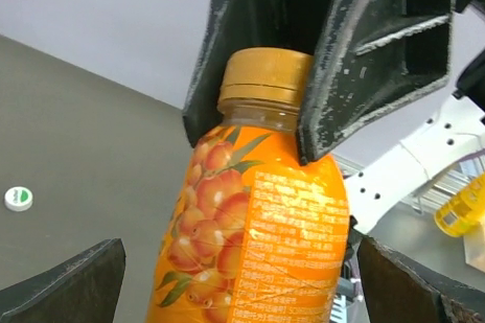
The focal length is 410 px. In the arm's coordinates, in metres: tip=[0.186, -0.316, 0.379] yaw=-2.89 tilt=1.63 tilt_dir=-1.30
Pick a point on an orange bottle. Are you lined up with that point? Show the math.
Orange bottle: pixel (253, 252)
Where the gripper would land if lowered straight down: (239, 248)
Error right in the image ≈ -0.006 m (measured parallel to the ground, though from here the point appears right of the landing spot)
Error up in the image ≈ -0.022 m
Image right, in the arm's axes = (cos(yaw), sin(yaw)) = (cos(-2.89), sin(-2.89)) = (-0.969, -0.249)
Image up, in the arm's axes = (-sin(yaw), cos(yaw)) = (0.249, -0.969)
Move = error right * image right + error up * image up = -0.006 * (-0.969, -0.249) + (-0.022) * (0.249, -0.969) = (0.000, 0.023) m
Target = tip + move = (0.186, -0.316) + (0.000, 0.023) = (0.186, -0.293) m
Length of the move = sqrt(0.000^2 + 0.023^2) = 0.023 m
Lined up (within 0.02 m)? 0.023 >= 0.02, so no
